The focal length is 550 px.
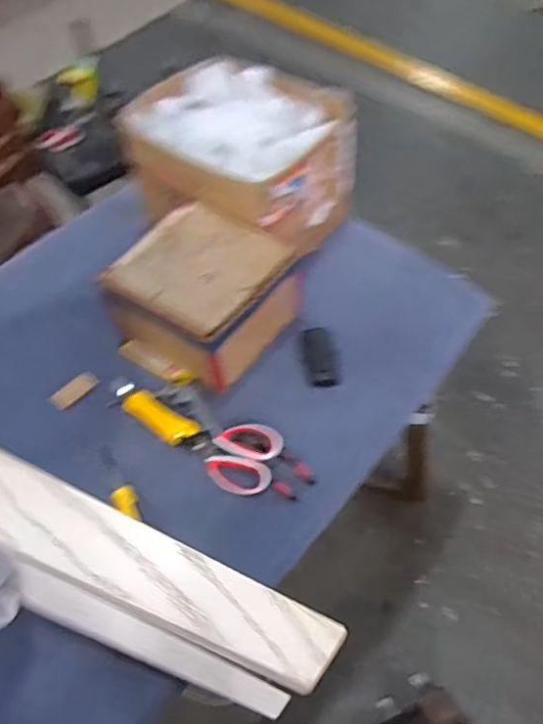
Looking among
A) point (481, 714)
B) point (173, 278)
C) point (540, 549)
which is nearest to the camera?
point (173, 278)

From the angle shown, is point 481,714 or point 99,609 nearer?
point 99,609

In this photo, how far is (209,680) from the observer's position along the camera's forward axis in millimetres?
603

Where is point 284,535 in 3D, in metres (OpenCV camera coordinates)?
(0.019, 0.248, 0.743)

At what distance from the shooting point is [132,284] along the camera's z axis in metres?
0.865

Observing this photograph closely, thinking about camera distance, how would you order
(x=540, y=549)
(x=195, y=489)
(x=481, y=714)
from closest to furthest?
1. (x=195, y=489)
2. (x=481, y=714)
3. (x=540, y=549)

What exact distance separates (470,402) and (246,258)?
45.71 inches

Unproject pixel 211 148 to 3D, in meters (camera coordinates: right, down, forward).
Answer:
(-0.090, -0.330, 0.987)

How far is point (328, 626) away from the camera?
0.220 meters

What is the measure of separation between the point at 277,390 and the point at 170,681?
45.0 centimetres

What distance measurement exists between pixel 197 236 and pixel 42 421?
1.214ft

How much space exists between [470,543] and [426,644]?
1.061 feet

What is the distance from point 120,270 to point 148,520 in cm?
37.4

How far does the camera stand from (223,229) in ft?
3.065

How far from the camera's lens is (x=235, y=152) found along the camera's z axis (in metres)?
0.994

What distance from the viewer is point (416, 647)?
128.2 cm

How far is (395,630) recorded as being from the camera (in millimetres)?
1317

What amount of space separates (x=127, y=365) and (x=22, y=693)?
19.64 inches

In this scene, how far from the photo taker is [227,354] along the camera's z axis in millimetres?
905

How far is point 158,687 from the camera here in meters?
0.644

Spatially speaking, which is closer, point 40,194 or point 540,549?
point 540,549

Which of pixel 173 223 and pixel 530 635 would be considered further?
pixel 530 635

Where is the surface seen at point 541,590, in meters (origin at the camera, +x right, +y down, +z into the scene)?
(0.734, 0.617, 1.337)
